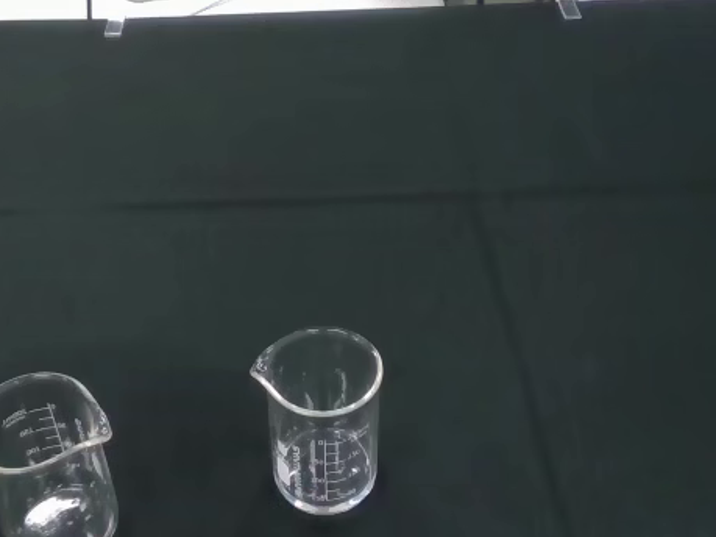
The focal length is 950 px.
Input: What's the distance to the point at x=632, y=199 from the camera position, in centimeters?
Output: 81.2 centimeters.
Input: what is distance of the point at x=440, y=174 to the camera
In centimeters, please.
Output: 83.4 centimeters.
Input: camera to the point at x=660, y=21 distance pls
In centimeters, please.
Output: 104.3 centimeters.
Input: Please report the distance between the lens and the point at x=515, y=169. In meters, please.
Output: 0.841 meters.
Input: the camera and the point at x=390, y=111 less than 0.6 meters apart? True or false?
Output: False.
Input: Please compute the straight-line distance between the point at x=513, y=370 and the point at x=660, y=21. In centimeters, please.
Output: 55.2 centimeters.
